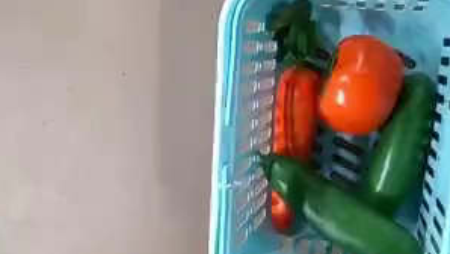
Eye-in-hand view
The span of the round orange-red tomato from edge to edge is 6.5 cm.
